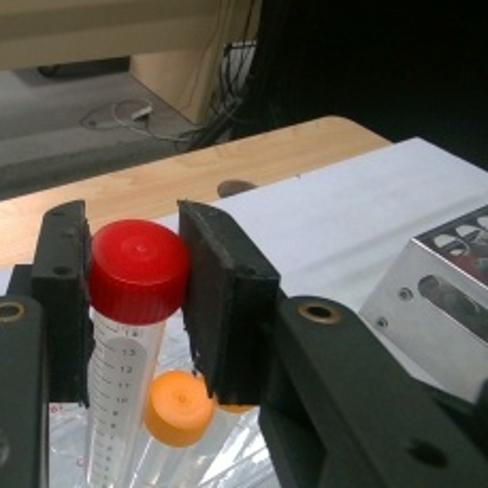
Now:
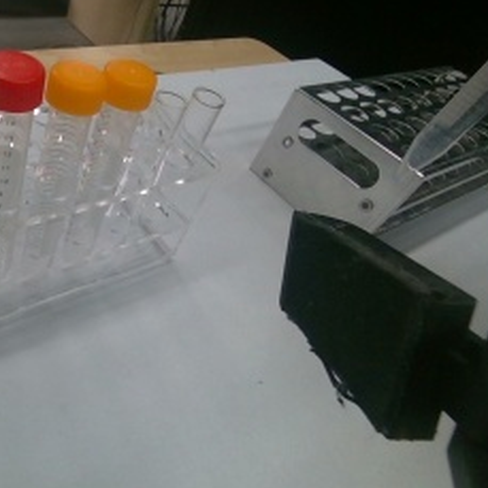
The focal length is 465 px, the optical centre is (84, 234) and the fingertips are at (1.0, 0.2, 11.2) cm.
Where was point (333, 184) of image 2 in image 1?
[474, 351]
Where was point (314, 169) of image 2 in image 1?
[445, 330]
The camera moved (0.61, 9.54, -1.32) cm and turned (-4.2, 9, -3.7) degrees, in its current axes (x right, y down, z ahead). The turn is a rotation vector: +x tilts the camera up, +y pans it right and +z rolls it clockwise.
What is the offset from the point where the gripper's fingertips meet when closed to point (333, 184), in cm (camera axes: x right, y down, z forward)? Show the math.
Same point in image 1: (474, 351)
Lens distortion: small
Corrected for the turn = (474, 351) rotated by (4.2, -9, 3.7) degrees = (352, 325)
Disparity in y = 325 - 184 = 141 px
Pixels from centre = 325 - 234 = 91 px
Depth = (focal length * move down - pixels from centre * move ahead) / disparity = (465 * 9.54 - 91 * (-1.32)) / 141 = (4436.1 - (-120.12)) / 141 = 4556.22 / 141 = 32.3 cm
Right of the camera = (x - centre x) * depth / focal length = (333 - 84) * 32.3 / 465 = 17.3 cm
Down from the camera = (y - centre y) * depth / focal length = (184 - 234) * 32.3 / 465 = -3.5 cm
Offset = (right, down, depth) - fingertips = (17.3, -3.5, 32.3) - (1.0, 0.2, 11.2) = (16.3, -3.7, 21.1) cm
Between the fingers? no
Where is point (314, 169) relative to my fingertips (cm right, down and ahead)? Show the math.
Same point in image 1: (445, 330)
Lens distortion: small
Corrected for the turn = (445, 330) rotated by (4.2, -9, 3.7) degrees = (331, 306)
Disparity in y = 306 - 169 = 137 px
Pixels from centre = 306 - 234 = 72 px
Depth = (focal length * move down - pixels from centre * move ahead) / disparity = (465 * 9.54 - 72 * (-1.32)) / 137 = (4436.1 - (-95.04)) / 137 = 4531.14 / 137 = 33.1 cm
Right of the camera = (x - centre x) * depth / focal length = (314 - 84) * 33.1 / 465 = 16.4 cm
Down from the camera = (y - centre y) * depth / focal length = (169 - 234) * 33.1 / 465 = -4.6 cm
Offset = (right, down, depth) - fingertips = (16.4, -4.6, 33.1) - (1.0, 0.2, 11.2) = (15.4, -4.8, 21.9) cm
Between the fingers? no
